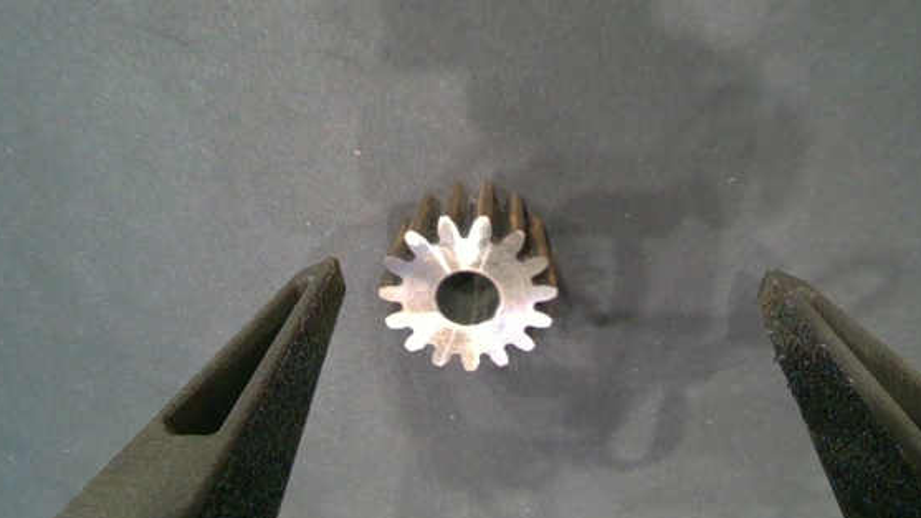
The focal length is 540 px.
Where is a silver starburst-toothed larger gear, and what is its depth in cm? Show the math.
Position in the image: (467, 283)
Endpoints: (454, 355), (492, 185)
Apparent size = √((492 - 454)² + (355 - 185)²) = 174 px
Physical size ≈ 4.4 cm
Depth = focal length × physical size / apparent size = 540 × 4.4 / 174 = 13.7 cm
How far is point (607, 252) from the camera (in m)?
0.149
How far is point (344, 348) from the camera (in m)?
0.166
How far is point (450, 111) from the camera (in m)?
0.131
